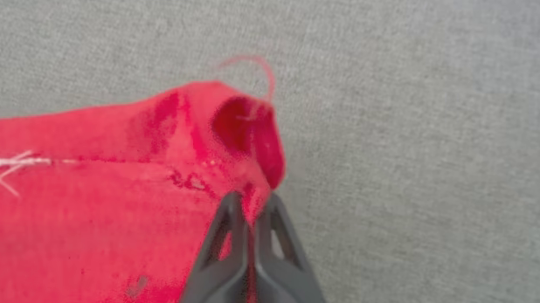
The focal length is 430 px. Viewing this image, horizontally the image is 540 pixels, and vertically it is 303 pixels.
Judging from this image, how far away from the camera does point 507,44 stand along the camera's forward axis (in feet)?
0.73

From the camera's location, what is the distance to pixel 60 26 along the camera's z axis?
23.1 cm

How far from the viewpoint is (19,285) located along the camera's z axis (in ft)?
0.57

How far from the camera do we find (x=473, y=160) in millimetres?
199

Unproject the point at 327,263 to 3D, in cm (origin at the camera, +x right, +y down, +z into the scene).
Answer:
(2.5, 4.8, 18.3)

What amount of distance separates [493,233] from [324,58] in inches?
4.42

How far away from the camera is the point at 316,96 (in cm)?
21.1

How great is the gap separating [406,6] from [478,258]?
0.13 m

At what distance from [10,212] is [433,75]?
0.690 ft

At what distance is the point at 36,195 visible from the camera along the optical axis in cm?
18.7

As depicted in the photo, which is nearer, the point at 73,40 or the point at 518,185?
the point at 518,185

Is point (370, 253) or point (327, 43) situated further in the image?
point (327, 43)

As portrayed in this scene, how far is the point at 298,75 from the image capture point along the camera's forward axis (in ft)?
0.71

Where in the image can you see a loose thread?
(272,83)

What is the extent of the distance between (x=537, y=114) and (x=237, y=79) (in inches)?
5.66

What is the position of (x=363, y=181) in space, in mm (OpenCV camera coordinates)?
(42, 14, 196)

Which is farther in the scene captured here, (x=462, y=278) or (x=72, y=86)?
(x=72, y=86)

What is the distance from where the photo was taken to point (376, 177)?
196 mm
